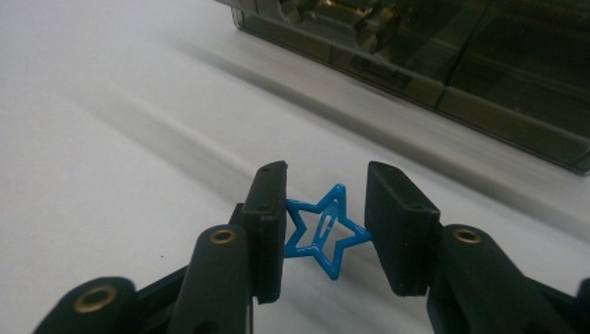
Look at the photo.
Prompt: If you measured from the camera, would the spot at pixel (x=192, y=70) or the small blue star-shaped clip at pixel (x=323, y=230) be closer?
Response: The small blue star-shaped clip at pixel (x=323, y=230).

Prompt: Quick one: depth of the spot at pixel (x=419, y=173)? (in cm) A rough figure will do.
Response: About 16 cm.

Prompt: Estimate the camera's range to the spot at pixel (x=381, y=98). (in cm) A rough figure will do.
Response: About 19 cm.

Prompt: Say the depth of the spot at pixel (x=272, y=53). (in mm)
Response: About 210 mm.

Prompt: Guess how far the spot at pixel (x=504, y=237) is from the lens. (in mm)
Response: About 137 mm.

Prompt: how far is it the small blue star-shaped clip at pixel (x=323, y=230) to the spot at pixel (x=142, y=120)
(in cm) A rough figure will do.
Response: About 13 cm.

